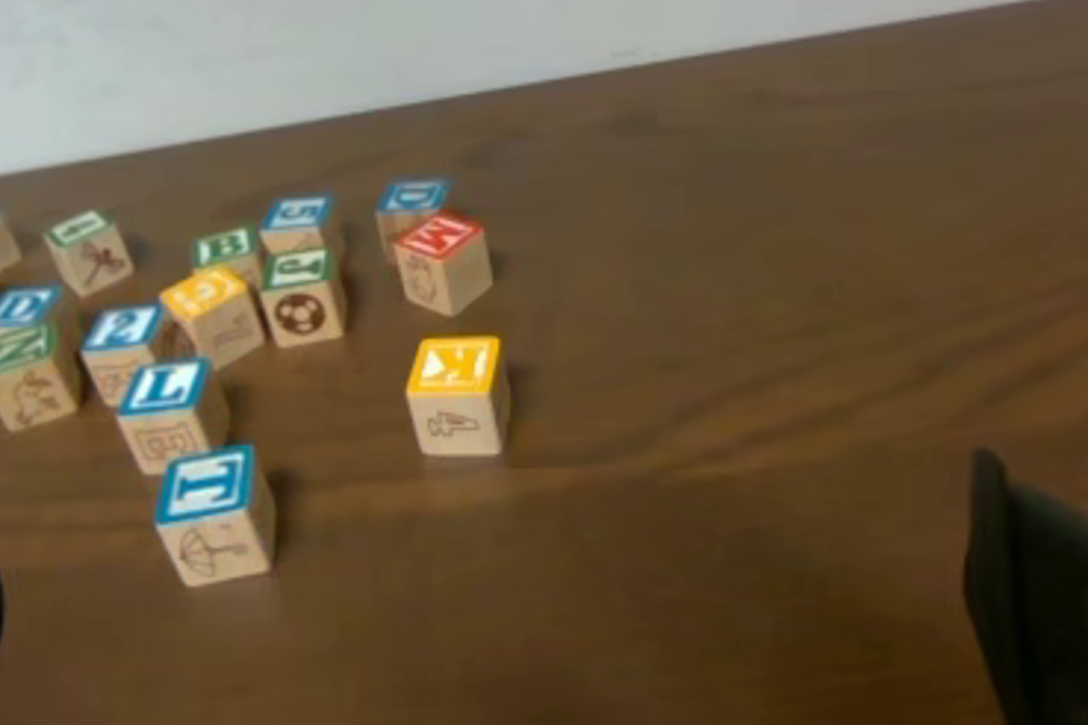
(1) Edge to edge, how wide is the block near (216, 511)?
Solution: about 3.6 centimetres
